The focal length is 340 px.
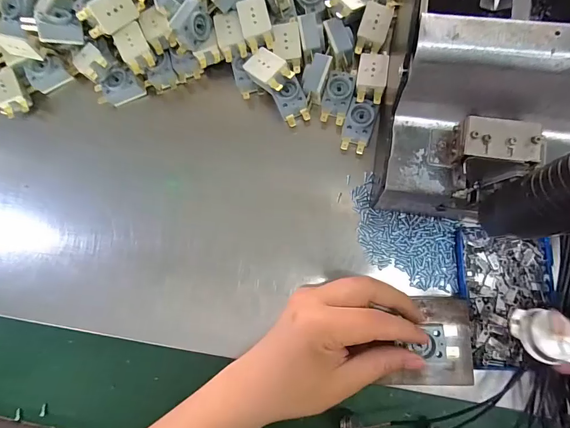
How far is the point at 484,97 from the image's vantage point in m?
0.213

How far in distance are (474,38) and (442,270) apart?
0.185m

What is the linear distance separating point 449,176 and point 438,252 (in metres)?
0.090

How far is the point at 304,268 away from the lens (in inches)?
18.39

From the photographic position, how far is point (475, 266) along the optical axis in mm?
276

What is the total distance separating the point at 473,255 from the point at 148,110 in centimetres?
35.2

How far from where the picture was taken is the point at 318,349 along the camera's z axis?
21.1 centimetres

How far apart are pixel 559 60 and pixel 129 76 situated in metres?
0.350

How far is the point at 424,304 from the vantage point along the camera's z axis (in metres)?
0.260

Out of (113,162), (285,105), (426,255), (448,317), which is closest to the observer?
(448,317)

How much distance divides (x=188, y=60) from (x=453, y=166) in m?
0.270

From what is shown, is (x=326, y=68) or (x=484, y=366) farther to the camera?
(x=326, y=68)

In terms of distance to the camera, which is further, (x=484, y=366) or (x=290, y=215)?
(x=290, y=215)

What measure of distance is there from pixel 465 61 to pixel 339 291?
15.4 cm

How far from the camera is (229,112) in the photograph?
15.89 inches

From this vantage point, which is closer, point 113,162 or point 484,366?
point 484,366

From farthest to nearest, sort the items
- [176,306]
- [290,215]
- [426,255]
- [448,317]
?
[290,215]
[176,306]
[426,255]
[448,317]

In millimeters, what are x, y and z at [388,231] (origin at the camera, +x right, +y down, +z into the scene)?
(93, 16, 297)

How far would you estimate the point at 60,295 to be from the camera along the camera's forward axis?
0.351 meters

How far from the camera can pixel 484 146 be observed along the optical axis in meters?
0.200

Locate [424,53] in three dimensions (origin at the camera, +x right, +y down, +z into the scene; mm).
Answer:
(74, -85, 177)

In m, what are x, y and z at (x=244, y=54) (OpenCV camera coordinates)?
(-0.038, -0.152, 0.328)

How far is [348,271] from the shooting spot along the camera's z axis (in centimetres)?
46.4
